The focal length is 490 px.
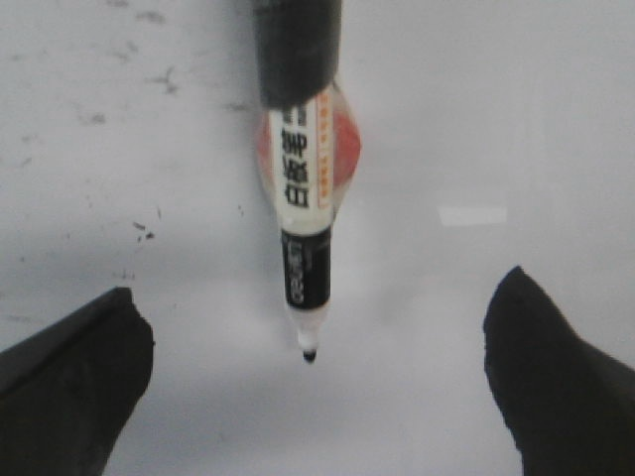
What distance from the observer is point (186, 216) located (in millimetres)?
157

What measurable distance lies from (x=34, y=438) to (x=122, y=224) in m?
0.095

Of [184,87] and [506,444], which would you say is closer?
[184,87]

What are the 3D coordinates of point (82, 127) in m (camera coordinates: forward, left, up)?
(0.138, 0.066, 0.025)

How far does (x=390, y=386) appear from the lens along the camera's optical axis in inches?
8.56

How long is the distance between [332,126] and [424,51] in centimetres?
3.6

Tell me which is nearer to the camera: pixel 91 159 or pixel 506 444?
pixel 91 159

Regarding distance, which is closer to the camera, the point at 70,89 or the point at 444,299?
the point at 70,89

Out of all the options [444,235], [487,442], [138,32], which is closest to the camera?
[138,32]

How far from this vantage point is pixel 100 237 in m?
0.160

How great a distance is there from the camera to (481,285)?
7.22 inches

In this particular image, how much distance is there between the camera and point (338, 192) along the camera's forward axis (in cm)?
13.6

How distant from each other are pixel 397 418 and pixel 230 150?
0.159m

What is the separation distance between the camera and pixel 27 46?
12.5cm

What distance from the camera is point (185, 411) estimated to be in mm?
219

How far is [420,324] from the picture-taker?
7.65 inches

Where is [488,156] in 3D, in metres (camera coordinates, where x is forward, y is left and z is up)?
(0.152, -0.053, 0.019)

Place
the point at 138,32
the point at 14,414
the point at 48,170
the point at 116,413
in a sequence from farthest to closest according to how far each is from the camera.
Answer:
1. the point at 48,170
2. the point at 138,32
3. the point at 116,413
4. the point at 14,414

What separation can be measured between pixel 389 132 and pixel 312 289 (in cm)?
5.2

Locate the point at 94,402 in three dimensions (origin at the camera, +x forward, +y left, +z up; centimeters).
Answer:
(8.4, 3.8, -3.2)

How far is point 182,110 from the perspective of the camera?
0.137m

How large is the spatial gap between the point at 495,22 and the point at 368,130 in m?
0.044

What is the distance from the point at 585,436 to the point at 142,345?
0.080m
